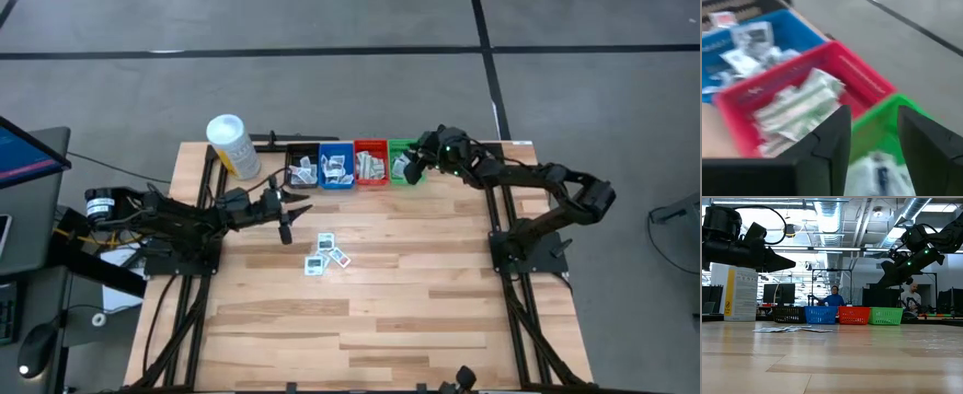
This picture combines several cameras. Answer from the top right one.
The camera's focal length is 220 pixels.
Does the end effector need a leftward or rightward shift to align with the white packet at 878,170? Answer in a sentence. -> To line up with the white packet at 878,170, the gripper must shift right.
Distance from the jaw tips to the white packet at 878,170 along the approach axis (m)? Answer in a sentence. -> Ignoring sideways offset, the white packet at 878,170 is ahead of the fingertips along the gripper's pointing direction by 0.059 m.
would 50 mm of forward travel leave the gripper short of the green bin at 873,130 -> yes
